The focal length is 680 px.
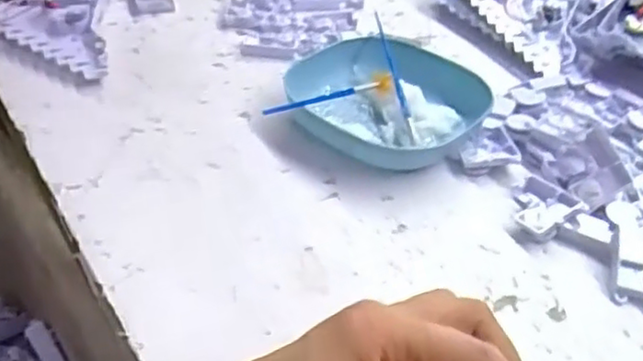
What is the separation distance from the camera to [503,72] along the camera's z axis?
1.993ft

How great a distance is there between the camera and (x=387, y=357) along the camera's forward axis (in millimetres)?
233

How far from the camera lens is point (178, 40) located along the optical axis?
1.993 ft

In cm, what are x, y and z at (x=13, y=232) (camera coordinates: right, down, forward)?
(-44.1, 7.4, 98.1)

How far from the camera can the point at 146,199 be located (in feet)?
1.439

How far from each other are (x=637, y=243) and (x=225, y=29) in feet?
1.283

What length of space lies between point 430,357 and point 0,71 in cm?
45.5

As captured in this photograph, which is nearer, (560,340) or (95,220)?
(560,340)

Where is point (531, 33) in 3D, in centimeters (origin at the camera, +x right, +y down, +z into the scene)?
(19.1, -13.3, 62.2)

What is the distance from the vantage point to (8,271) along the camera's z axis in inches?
41.23

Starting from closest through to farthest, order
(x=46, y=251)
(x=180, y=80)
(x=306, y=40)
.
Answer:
1. (x=180, y=80)
2. (x=306, y=40)
3. (x=46, y=251)

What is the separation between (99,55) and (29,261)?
54.4 cm

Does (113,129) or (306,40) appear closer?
(113,129)

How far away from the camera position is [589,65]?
1.975 feet

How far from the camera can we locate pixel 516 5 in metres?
0.650

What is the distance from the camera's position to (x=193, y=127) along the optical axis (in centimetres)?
50.5

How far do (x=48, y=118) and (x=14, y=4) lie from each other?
15.4 centimetres

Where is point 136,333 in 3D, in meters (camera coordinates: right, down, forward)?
(-0.098, 0.081, 0.363)

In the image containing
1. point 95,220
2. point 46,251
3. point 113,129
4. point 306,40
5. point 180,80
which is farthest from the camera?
point 46,251

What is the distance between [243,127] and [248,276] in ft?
0.493

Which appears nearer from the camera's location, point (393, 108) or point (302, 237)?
point (302, 237)

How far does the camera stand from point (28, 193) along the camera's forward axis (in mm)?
929

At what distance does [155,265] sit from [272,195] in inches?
3.69
